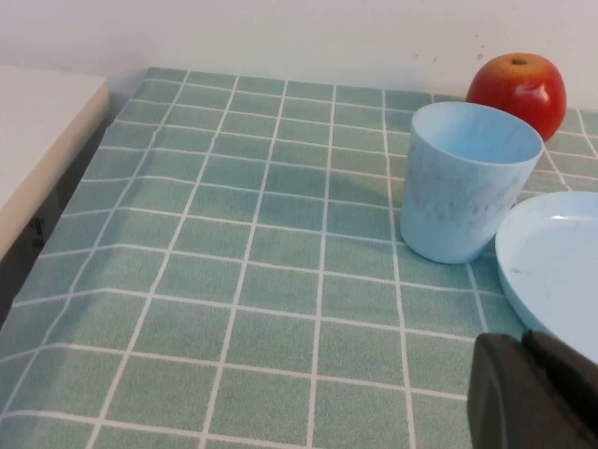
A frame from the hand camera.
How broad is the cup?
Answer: My estimate is 6.9 cm.
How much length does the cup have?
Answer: Around 10.4 cm long.
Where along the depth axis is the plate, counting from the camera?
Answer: Around 40.8 cm.
